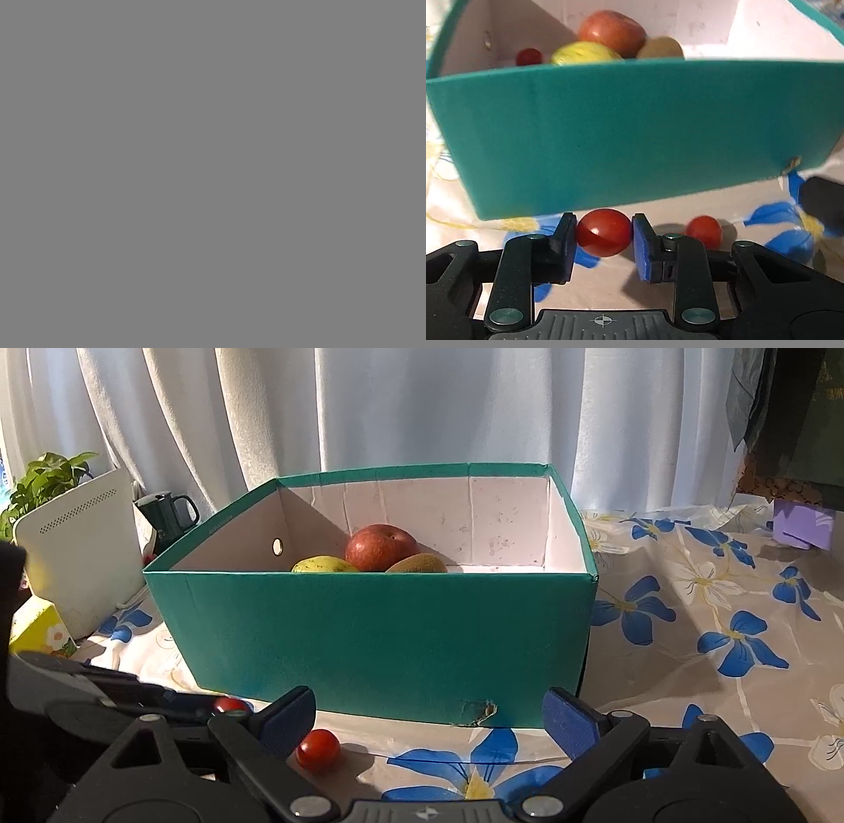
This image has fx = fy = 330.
Depth of the spot at pixel (589,273) from the viewer? 18.1 cm
Which one is closer up, the green box near (644,134) or the brown fruit near (659,48)? The green box
Depth estimate for the spot at pixel (637,131), please. 16.2 cm
When you look at this photo, can you tell me which of the two, the apple near (611,32) or the small tomato near (603,238), is positioned farther away from the camera that took it? The apple
The spot at pixel (828,12) or the spot at pixel (712,107), which one's closer? The spot at pixel (712,107)
